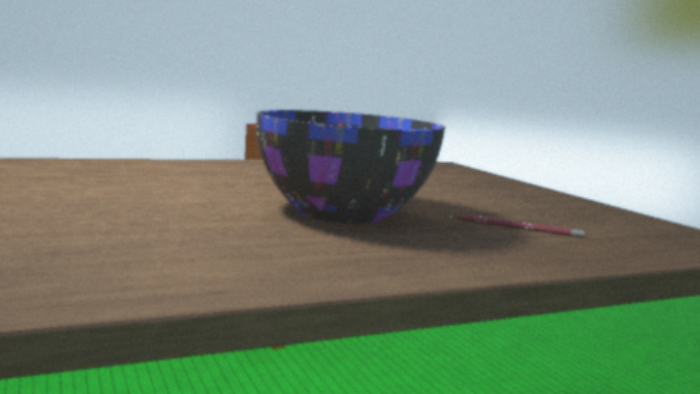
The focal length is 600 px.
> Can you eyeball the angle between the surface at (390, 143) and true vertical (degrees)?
About 4 degrees
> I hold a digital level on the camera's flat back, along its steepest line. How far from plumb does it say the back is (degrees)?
About 12 degrees
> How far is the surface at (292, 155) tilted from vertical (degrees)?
About 14 degrees
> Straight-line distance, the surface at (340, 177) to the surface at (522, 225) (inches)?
About 9.0 in
